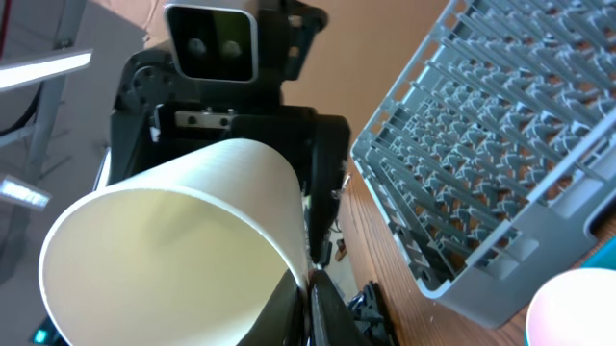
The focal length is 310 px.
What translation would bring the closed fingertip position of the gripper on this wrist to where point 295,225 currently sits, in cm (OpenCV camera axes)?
(-0.3, -1.8, 0.5)

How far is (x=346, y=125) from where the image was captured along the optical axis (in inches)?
7.03

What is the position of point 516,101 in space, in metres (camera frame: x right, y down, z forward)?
(0.339, -0.113, 0.497)

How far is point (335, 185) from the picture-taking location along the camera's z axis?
0.16 m

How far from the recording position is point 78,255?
3.69 inches

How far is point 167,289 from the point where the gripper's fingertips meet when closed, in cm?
6.2

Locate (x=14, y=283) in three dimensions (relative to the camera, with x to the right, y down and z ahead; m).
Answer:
(-3.521, 1.353, 3.754)

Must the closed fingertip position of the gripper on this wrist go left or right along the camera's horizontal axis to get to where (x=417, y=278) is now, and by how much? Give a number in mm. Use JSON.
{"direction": "right", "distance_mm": 146}

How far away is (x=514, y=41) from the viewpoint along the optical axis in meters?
0.56

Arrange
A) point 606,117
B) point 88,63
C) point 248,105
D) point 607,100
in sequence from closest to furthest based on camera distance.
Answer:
point 248,105 → point 606,117 → point 607,100 → point 88,63

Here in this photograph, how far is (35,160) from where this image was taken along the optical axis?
10.951ft

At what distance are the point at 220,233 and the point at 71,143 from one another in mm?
4137

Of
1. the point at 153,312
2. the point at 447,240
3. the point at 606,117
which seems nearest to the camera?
the point at 153,312

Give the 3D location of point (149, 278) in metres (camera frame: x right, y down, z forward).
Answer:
(-0.060, 0.041, 0.119)

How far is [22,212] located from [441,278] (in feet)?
15.35

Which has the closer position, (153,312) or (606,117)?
(153,312)

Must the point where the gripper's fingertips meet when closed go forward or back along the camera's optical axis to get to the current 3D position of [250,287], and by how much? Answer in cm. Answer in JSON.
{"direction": "forward", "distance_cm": 4.0}

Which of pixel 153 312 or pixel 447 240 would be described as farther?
pixel 447 240

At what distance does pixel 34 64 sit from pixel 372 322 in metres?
2.71

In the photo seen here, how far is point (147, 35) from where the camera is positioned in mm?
708

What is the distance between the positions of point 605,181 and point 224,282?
0.38 meters

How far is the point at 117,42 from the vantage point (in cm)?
301.1

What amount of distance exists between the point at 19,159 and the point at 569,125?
4376 mm

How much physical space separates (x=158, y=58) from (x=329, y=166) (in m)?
0.15

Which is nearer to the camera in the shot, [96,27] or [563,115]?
[563,115]

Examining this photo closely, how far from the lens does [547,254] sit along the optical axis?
0.34 metres

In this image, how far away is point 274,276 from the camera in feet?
0.44
